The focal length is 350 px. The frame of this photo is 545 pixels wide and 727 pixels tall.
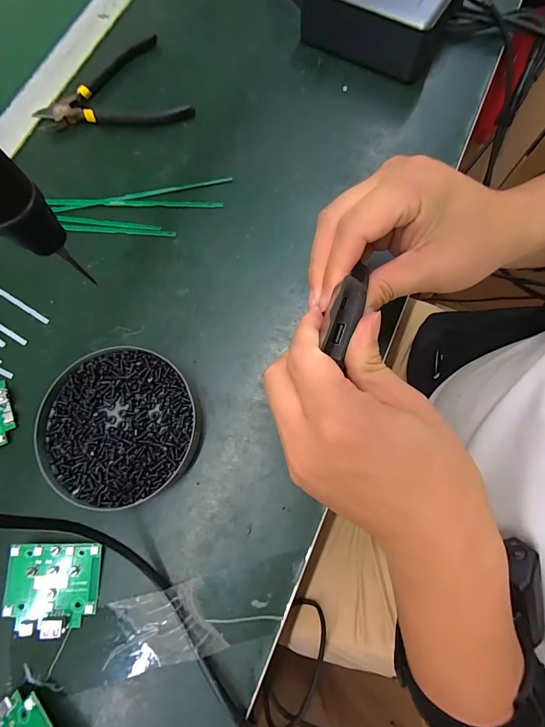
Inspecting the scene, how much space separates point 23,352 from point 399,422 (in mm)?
299

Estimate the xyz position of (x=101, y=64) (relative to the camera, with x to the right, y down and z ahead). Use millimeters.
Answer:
(-181, -317, 375)

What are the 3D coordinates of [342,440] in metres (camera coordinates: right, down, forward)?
(0.030, 0.033, 0.152)

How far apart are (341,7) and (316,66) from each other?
0.047 meters

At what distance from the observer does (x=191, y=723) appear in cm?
22.6

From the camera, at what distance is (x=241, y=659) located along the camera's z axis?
9.17 inches

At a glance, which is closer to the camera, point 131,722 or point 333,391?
point 333,391

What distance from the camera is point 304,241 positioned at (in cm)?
30.7

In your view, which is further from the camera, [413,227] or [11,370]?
[11,370]

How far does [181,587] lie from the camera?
0.243 m

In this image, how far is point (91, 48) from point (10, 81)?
505 mm

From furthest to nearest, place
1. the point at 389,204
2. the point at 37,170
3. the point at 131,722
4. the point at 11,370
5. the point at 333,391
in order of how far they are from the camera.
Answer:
the point at 37,170 → the point at 11,370 → the point at 131,722 → the point at 389,204 → the point at 333,391

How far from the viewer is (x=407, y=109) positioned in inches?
13.39

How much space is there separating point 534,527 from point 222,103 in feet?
1.473

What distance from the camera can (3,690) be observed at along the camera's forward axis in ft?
0.759

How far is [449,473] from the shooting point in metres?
0.157

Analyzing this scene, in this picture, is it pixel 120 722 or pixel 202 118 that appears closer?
pixel 120 722

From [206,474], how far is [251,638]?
0.108 meters

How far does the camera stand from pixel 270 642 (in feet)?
0.764

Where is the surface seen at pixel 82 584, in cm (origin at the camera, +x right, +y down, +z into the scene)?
(-13.0, 15.1, 24.5)

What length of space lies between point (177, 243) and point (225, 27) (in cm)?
25.9

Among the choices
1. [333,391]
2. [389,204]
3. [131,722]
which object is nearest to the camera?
[333,391]

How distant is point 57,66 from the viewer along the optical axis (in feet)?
1.243
